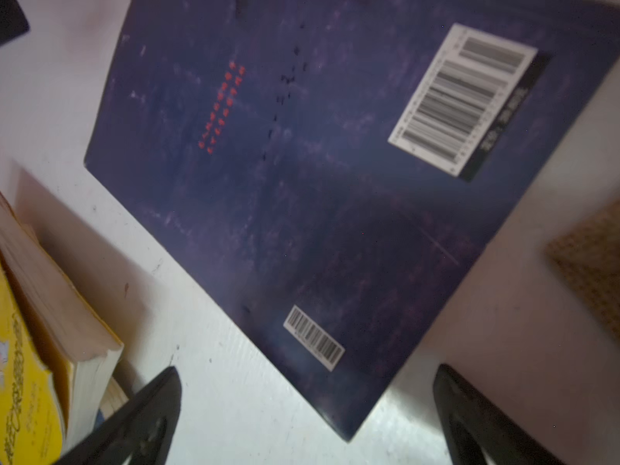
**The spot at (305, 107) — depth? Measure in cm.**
~10.9 cm.

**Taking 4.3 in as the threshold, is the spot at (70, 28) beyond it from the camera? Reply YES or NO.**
YES.

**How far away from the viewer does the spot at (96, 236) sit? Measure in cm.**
~19.2 cm.

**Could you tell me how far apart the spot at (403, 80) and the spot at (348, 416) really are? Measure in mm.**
~120 mm.

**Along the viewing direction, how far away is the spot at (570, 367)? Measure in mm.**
~85 mm.

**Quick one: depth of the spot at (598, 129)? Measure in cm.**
~8.1 cm.

